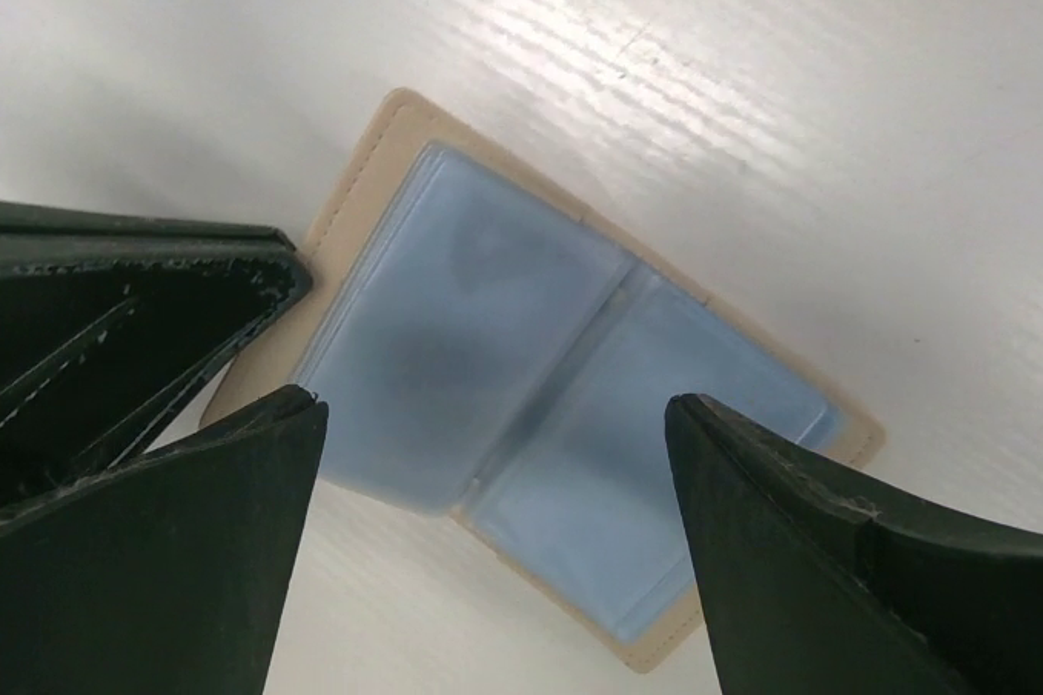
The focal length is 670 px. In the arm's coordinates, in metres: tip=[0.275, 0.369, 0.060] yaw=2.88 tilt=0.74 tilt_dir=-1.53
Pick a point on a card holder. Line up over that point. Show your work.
Card holder: at (496, 337)
Where the gripper would land: (530, 365)
Error right in the image ≈ -0.008 m
Error up in the image ≈ 0.008 m
Image right, in the arm's axes = (cos(yaw), sin(yaw)) = (cos(2.88), sin(2.88)) = (-0.966, 0.259)
Image up, in the arm's axes = (-sin(yaw), cos(yaw)) = (-0.259, -0.966)
Move = error right × image right + error up × image up = -0.008 × (-0.966, 0.259) + 0.008 × (-0.259, -0.966) = (0.006, -0.010) m
Target = tip + move = (0.275, 0.369) + (0.006, -0.010) = (0.281, 0.359) m
Length of the move = √(0.006² + (-0.010)²) = 0.012 m
Lined up before the move (within 0.02 m)? 0.012 < 0.02, so yes
